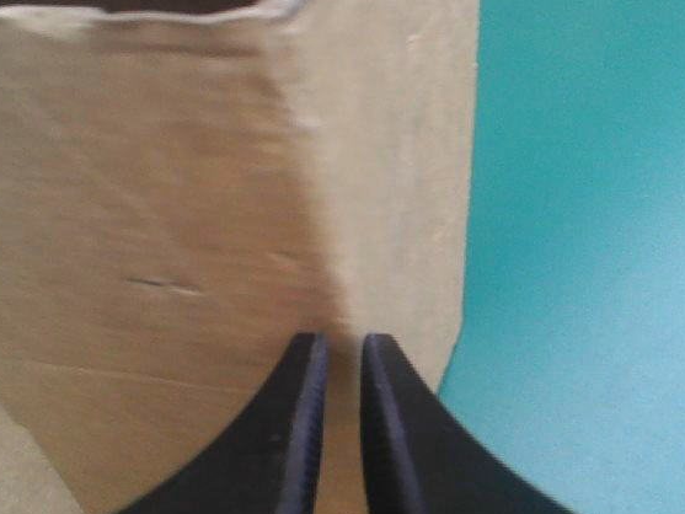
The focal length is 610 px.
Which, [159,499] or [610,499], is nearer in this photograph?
[159,499]

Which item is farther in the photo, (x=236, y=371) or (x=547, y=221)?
(x=547, y=221)

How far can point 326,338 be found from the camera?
11.8 centimetres

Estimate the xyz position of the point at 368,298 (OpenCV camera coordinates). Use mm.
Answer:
(5, 8, 125)

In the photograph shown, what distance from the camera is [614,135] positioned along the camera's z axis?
311 millimetres

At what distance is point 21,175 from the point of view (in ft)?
0.362

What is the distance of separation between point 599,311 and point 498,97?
138mm

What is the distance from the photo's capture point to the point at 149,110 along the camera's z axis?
9.2cm

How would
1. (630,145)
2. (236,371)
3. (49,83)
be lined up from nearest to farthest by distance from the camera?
(49,83)
(236,371)
(630,145)

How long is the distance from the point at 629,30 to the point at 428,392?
0.337m

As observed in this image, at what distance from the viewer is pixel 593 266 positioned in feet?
0.894

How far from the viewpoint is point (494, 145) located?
319mm

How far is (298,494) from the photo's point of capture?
7.2 cm

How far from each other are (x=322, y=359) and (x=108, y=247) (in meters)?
0.048

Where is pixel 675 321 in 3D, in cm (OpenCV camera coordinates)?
(13.5, 2.6, 25.3)

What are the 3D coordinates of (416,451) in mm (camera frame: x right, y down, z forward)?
(9, 25, 80)

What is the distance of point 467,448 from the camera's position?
0.082 meters

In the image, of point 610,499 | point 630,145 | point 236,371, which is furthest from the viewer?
point 630,145

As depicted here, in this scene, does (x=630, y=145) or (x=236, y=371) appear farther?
(x=630, y=145)

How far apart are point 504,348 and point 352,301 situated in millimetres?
161

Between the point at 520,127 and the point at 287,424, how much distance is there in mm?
276

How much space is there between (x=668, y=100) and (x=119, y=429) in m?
0.303

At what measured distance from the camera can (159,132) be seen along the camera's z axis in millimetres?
94
